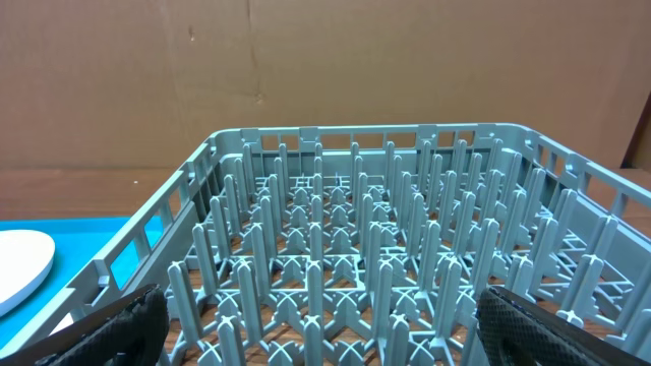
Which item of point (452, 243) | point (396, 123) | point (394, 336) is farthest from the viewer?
point (396, 123)

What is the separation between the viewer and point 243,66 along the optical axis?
567 mm

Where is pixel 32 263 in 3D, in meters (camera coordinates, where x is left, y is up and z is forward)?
(0.331, -0.094, 0.372)

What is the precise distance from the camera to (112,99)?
1.974ft

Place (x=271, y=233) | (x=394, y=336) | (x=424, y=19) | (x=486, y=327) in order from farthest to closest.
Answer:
(x=424, y=19)
(x=271, y=233)
(x=394, y=336)
(x=486, y=327)

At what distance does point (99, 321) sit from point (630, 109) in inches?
31.30

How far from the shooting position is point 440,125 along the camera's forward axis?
0.522 meters

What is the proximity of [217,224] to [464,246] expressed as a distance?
281mm

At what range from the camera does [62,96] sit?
605 mm

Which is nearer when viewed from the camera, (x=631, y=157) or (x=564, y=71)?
(x=564, y=71)

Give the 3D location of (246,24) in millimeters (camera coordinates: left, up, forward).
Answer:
(125, 257, 539)

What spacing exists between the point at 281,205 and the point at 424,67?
1.109ft

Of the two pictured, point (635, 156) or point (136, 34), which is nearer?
point (136, 34)

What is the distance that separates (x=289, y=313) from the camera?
12.04 inches

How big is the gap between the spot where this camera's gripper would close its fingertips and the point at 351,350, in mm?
195

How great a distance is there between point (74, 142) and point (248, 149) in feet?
1.275

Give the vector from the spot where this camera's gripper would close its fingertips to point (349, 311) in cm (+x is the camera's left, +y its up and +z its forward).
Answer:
(-2.4, -8.1, 19.8)

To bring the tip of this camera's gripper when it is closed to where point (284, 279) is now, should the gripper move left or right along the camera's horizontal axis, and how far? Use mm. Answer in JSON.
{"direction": "left", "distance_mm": 40}

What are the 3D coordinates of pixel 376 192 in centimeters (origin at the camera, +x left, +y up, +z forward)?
(-8.3, -1.7, 50.9)

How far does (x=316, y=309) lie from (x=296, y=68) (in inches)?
16.69

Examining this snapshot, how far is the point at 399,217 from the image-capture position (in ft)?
1.409

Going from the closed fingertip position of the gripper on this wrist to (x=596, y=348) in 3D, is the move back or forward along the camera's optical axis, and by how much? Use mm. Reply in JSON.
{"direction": "back", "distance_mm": 36}

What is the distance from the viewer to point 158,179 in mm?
612

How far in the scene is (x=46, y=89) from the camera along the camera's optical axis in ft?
1.976

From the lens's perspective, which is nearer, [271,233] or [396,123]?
[271,233]

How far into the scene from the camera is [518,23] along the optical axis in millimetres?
528

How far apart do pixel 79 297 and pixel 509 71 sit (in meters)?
0.647
